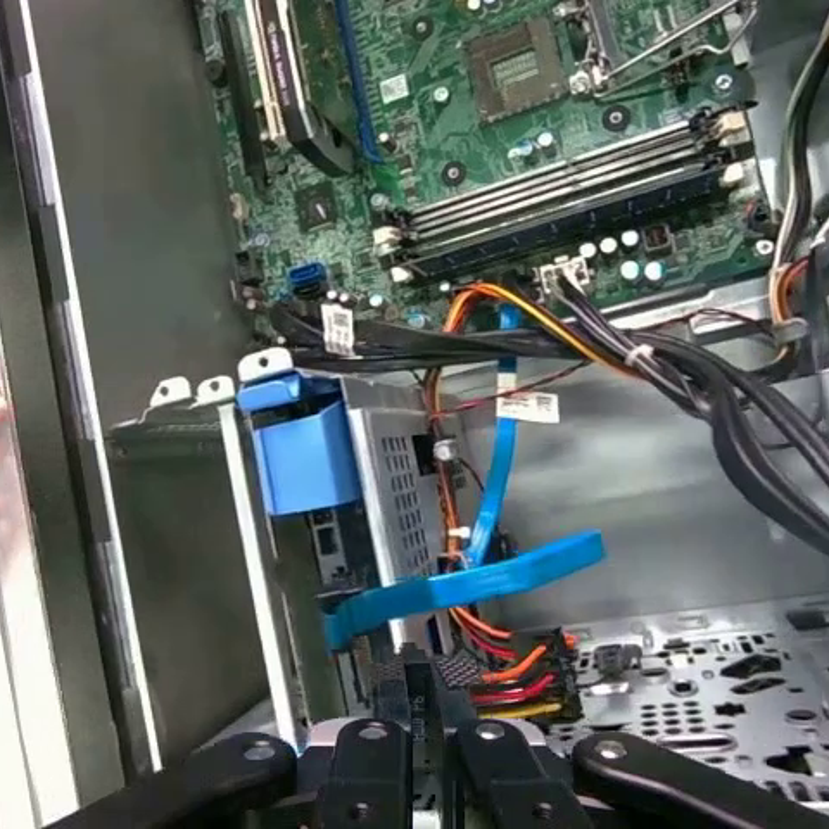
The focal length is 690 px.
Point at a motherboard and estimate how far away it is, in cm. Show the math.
Location: (420, 147)
Endpoints: (226, 165), (753, 155)
Size in the image = sqrt((753 - 226)^2 + (165 - 155)^2) = 527 px
Physical size ≈ 25.5 cm
Distance from the camera = focal length * physical size / size in the image = 690 * 25.5 / 527 = 33.4 cm
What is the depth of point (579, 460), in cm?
32.7
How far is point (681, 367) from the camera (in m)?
0.24
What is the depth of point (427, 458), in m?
0.27
